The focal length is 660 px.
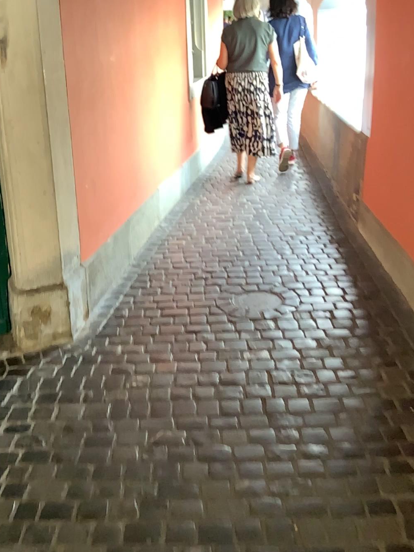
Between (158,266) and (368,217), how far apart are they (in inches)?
53.6

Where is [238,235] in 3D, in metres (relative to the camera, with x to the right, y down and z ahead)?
(0.22, -0.28, 4.50)

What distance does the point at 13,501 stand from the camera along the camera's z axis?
2.17 metres

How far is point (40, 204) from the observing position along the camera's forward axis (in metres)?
2.92

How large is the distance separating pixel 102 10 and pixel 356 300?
2.01m

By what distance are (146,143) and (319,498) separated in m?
2.84

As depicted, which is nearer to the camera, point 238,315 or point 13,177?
point 13,177

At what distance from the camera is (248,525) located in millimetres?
2035

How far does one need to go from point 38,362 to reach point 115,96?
1.55 metres

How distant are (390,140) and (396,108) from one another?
0.21 metres

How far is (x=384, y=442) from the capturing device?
2.38 metres

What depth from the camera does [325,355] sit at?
2.94m

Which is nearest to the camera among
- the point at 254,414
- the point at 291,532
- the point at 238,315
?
the point at 291,532

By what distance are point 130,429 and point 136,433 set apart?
0.11 feet

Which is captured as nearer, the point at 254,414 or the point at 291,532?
the point at 291,532

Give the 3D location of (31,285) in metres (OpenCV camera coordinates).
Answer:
(-0.79, 0.04, 2.97)

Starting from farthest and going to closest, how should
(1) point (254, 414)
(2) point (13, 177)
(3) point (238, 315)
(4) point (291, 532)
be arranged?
(3) point (238, 315) > (2) point (13, 177) > (1) point (254, 414) > (4) point (291, 532)

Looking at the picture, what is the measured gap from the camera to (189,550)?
1.95 m

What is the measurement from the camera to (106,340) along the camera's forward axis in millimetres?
3181

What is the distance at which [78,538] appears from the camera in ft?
6.59

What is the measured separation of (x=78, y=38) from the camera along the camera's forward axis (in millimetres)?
2998

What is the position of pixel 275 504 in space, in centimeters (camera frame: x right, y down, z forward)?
(21, 71, 212)
